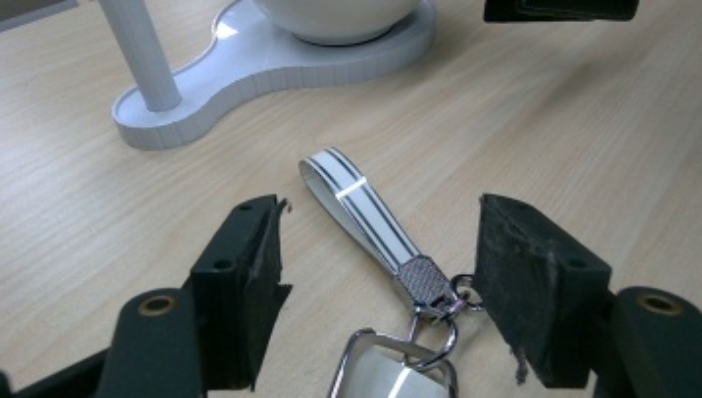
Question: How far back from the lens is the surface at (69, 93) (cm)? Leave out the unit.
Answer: 28.9

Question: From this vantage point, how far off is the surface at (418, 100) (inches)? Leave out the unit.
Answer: 10.2

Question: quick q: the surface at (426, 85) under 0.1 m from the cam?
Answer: no

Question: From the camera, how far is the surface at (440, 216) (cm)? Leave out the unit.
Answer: 19.3

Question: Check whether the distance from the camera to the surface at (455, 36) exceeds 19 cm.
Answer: yes

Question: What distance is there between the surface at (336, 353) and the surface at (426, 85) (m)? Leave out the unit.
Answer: 0.184

